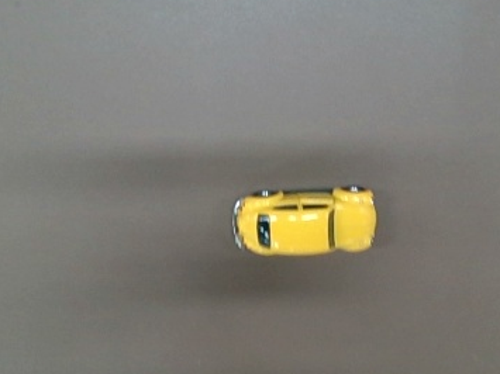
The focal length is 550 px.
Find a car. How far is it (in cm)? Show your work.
Location: (327, 220)
Edge pixels: (232, 225), (374, 218)
Size in the image = sqrt((374 - 232)**2 + (225 - 218)**2) = 142 px
Real size ~ 10.7 cm
Distance = focal length * real size / size in the image = 550 * 10.7 / 142 = 41.4 cm
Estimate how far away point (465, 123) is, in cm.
41.3
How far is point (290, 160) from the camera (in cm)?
41.9
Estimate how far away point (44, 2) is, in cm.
38.7
